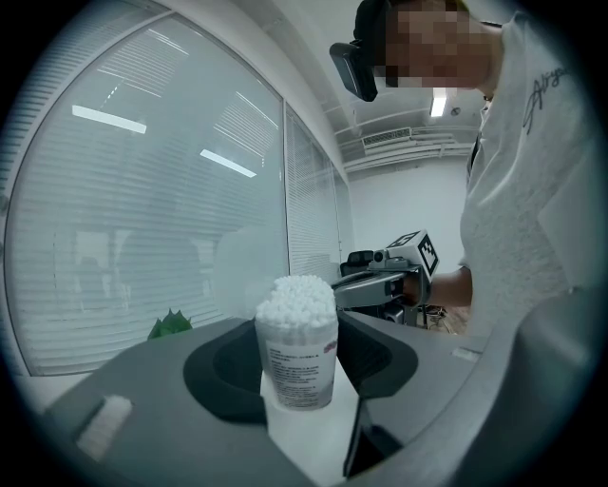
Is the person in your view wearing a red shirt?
No, the shirt is white.
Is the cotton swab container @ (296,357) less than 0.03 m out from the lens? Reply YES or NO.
NO
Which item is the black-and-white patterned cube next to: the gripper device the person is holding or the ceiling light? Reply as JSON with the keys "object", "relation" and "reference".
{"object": "black-and-white patterned cube", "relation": "next to", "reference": "gripper device the person is holding"}
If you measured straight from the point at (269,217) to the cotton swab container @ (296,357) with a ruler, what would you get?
0.68 m
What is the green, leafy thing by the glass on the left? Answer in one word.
Plant
